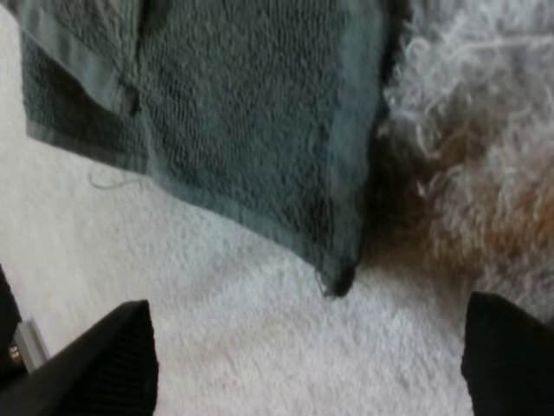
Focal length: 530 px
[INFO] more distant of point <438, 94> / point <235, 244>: Point <235, 244>.
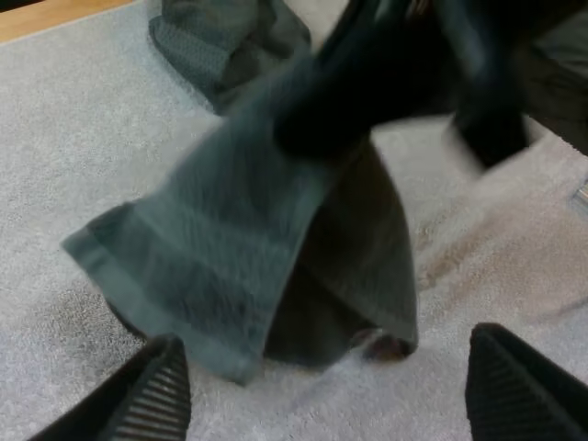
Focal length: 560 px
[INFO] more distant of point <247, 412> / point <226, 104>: Point <226, 104>.
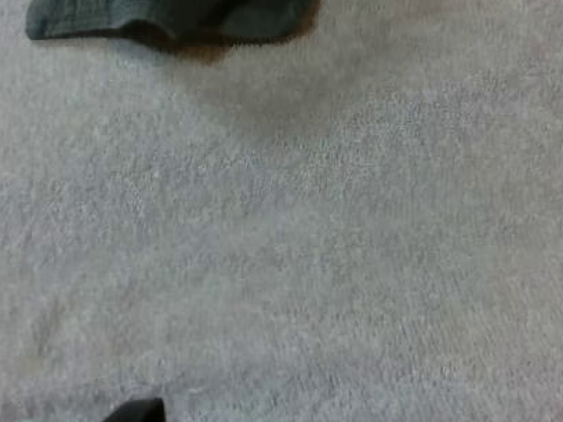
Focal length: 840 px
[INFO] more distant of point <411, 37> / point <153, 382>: Point <411, 37>.
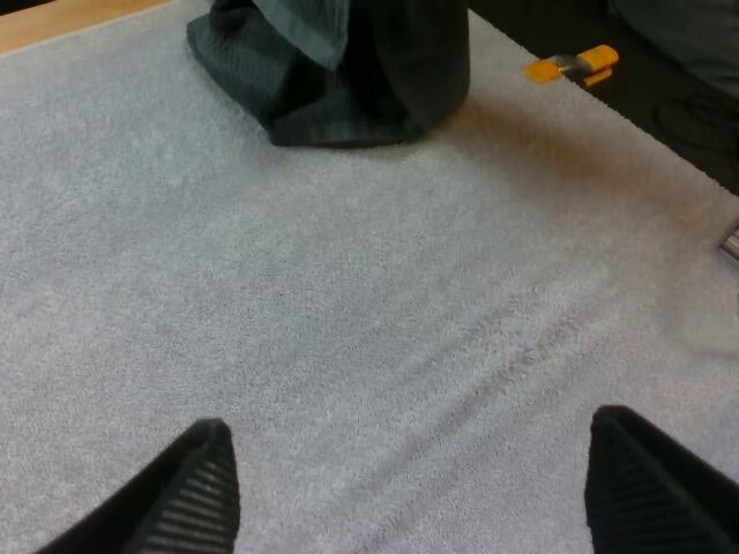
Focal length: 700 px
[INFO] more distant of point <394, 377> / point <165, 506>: Point <394, 377>.
